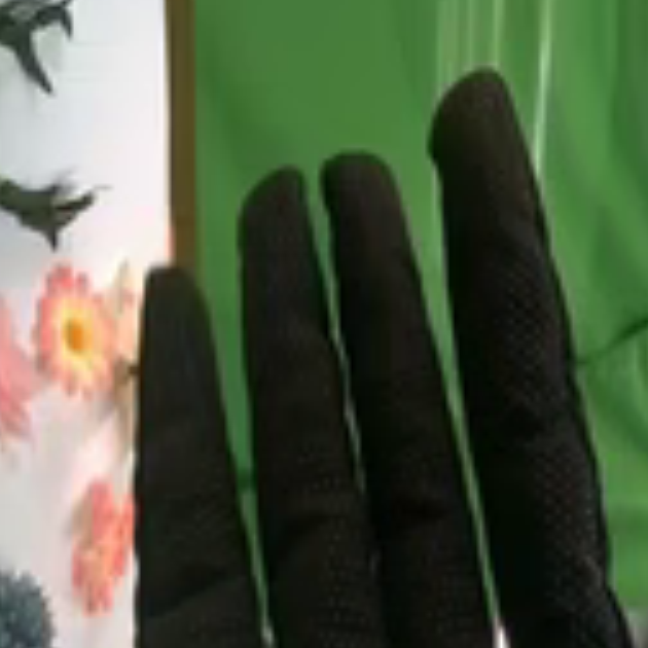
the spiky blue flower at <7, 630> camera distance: 25.6cm
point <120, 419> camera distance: 36.8cm
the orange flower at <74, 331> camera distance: 31.9cm
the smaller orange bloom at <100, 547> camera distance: 34.3cm
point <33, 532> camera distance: 28.9cm
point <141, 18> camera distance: 40.6cm
